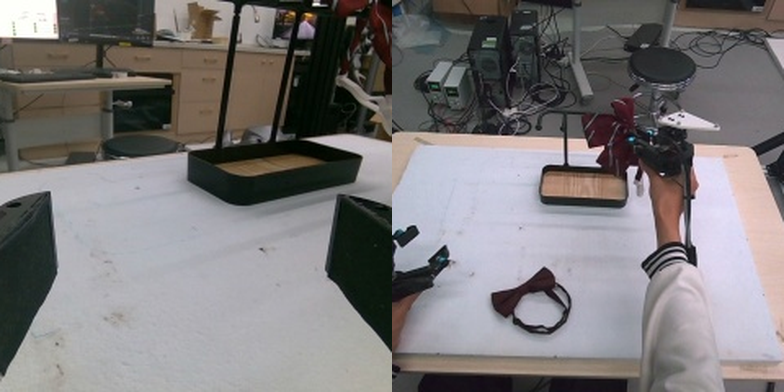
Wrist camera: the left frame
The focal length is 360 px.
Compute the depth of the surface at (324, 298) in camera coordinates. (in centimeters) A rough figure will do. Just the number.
23
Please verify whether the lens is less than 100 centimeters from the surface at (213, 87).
nope
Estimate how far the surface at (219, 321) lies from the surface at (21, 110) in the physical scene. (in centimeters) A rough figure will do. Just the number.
247
